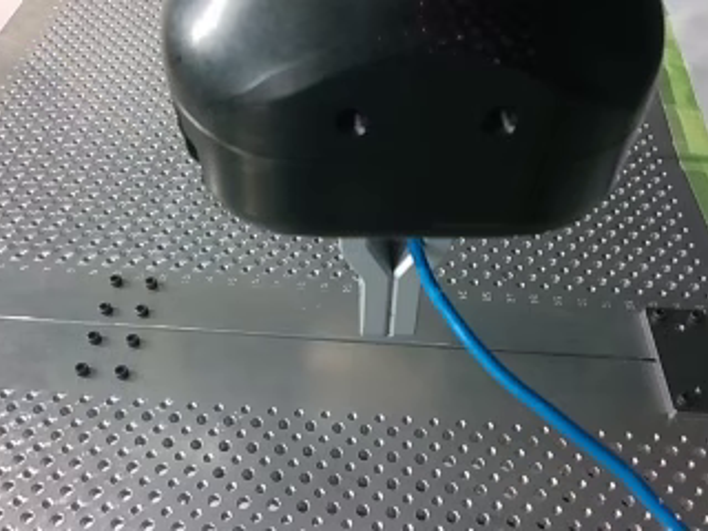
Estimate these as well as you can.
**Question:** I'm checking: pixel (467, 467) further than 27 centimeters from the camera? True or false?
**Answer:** True

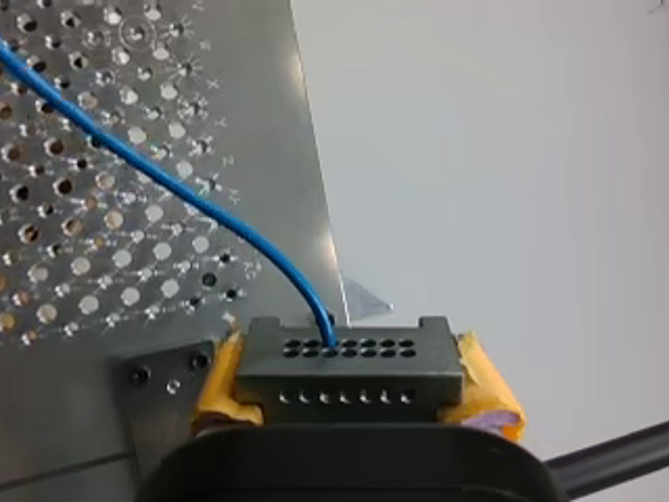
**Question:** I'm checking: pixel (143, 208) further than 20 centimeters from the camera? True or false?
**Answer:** True

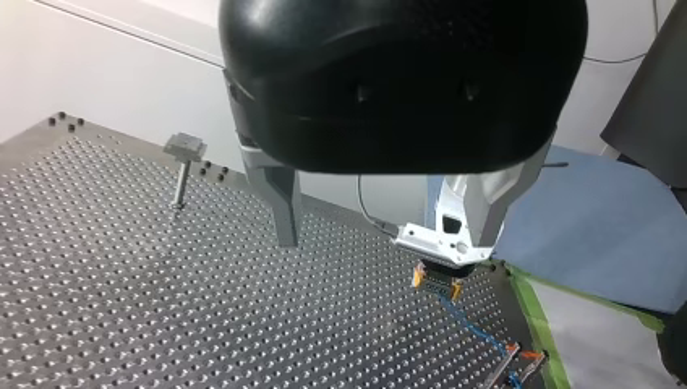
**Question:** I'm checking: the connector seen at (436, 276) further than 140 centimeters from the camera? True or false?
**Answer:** False

